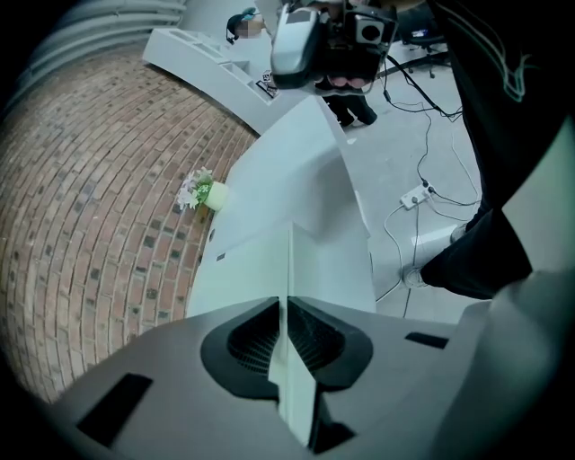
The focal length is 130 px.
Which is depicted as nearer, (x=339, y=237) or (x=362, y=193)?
(x=339, y=237)

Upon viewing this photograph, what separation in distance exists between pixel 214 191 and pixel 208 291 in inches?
17.91

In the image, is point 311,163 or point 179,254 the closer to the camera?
point 311,163

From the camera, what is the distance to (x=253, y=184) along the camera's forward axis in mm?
410

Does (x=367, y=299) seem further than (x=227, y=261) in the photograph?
No

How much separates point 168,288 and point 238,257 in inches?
19.61

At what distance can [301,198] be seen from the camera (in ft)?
0.776

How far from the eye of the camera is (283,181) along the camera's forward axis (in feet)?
0.979

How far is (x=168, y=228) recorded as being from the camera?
475 mm

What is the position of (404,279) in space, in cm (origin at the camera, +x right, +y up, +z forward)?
(62.9, -26.8, 55.4)

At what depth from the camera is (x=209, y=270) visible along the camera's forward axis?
232 millimetres

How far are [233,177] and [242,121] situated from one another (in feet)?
2.774

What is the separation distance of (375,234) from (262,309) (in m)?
0.849

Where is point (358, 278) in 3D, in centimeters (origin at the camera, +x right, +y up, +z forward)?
(7.7, -5.3, 12.8)

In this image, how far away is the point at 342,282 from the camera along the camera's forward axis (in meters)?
0.138

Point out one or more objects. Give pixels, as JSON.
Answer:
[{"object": "folder", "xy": [289, 261]}]

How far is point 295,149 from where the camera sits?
31.9cm

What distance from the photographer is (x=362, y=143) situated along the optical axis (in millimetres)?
946
